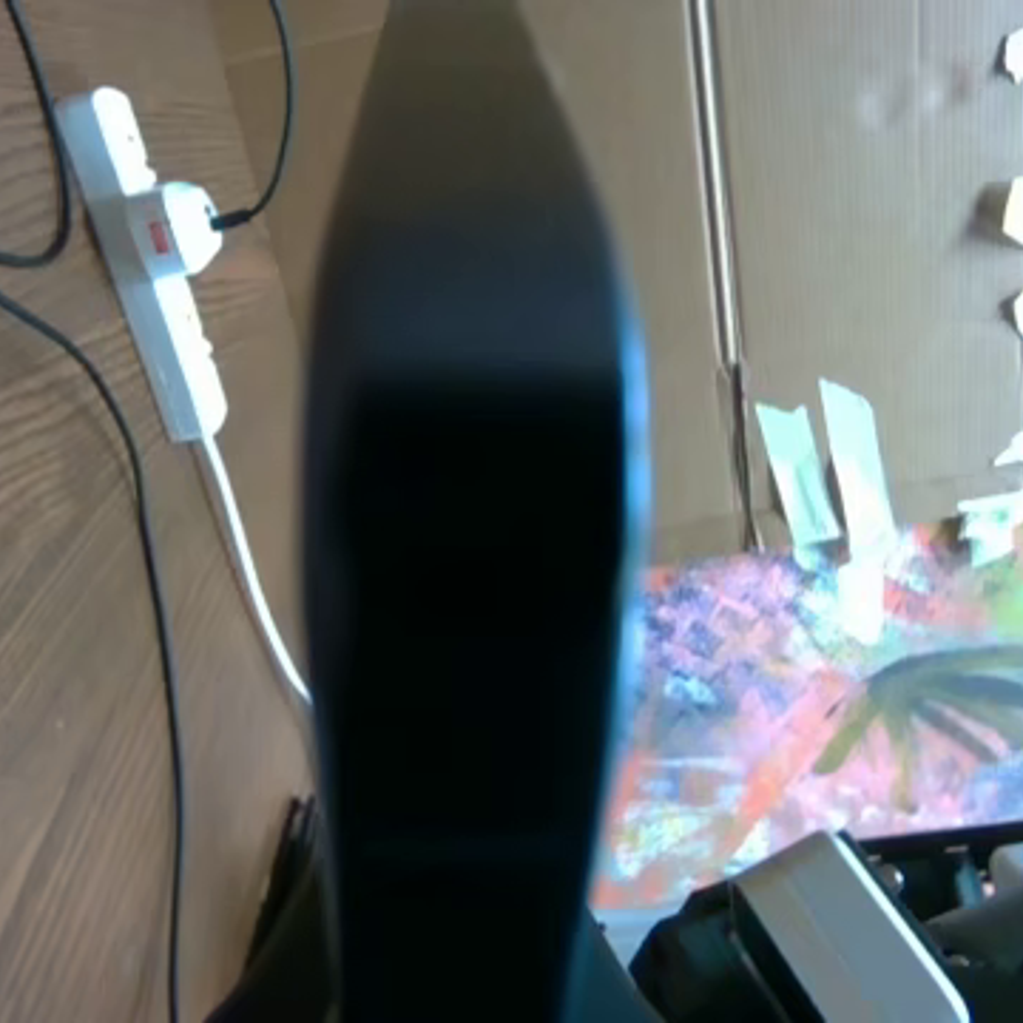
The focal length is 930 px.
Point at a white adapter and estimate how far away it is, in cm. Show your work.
Pixel: (152, 217)
Edge pixels: (107, 88), (224, 414)
Span in pixels = √((224 − 107)² + (414 − 88)²) = 346 px
Real span ≈ 20.1 cm
Depth = focal length × real span / span in pixels = 930 × 20.1 / 346 = 54.0 cm
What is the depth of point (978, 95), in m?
0.865
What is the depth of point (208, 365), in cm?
60.0
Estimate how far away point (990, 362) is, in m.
0.967
